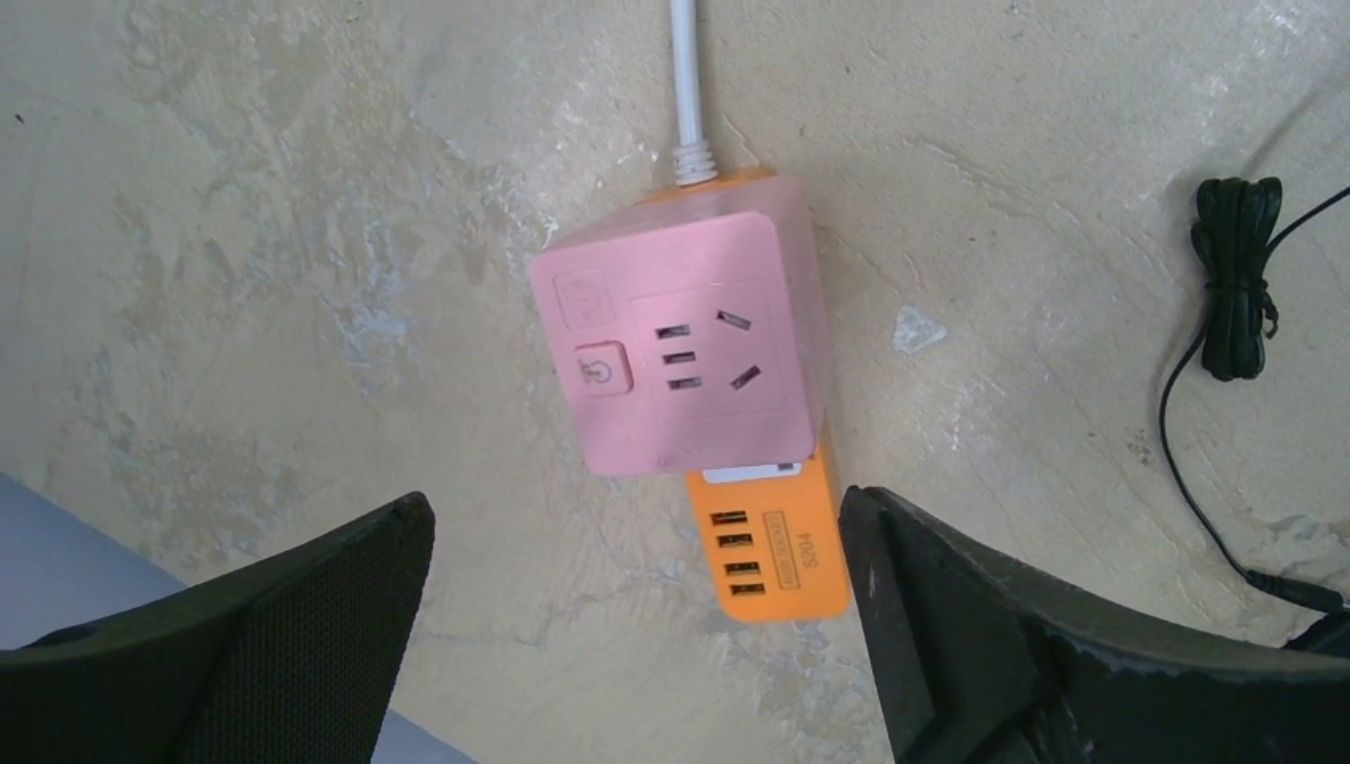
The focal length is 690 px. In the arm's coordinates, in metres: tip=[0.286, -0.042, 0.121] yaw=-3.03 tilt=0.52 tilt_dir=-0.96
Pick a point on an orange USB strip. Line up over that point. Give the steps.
Orange USB strip: pixel (768, 540)
Spot straight below the gripper: (673, 457)
Offset right in the image ≈ 0.016 m
Offset up in the image ≈ -0.062 m
Image right, in the arm's axes = (cos(yaw), sin(yaw)) = (cos(-3.03), sin(-3.03)) = (-0.994, -0.111)
Image up, in the arm's axes = (-sin(yaw), cos(yaw)) = (0.111, -0.994)
Move = offset right × image right + offset up × image up = 0.016 × (-0.994, -0.111) + (-0.062) × (0.111, -0.994) = (-0.023, 0.060) m
Goal = tip + move = (0.286, -0.042) + (-0.023, 0.060) = (0.263, 0.018) m
Distance to move = √((-0.023)² + 0.060²) = 0.064 m
Lined up already (within 0.02 m)? 0.064 ≥ 0.02, so no
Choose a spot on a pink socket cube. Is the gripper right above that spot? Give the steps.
Pink socket cube: pixel (683, 343)
Spot straight below the gripper: (673, 457)
Offset right in the image ≈ 0.002 m
Offset up in the image ≈ 0.030 m
Image right, in the arm's axes = (cos(yaw), sin(yaw)) = (cos(-3.03), sin(-3.03)) = (-0.994, -0.111)
Image up, in the arm's axes = (-sin(yaw), cos(yaw)) = (0.111, -0.994)
Move = offset right × image right + offset up × image up = 0.002 × (-0.994, -0.111) + 0.030 × (0.111, -0.994) = (0.001, -0.030) m
Goal = tip + move = (0.286, -0.042) + (0.001, -0.030) = (0.287, -0.072) m
Distance to move = √(0.001² + (-0.030)²) = 0.030 m
Lined up (within 0.02 m)? 0.030 ≥ 0.02, so no
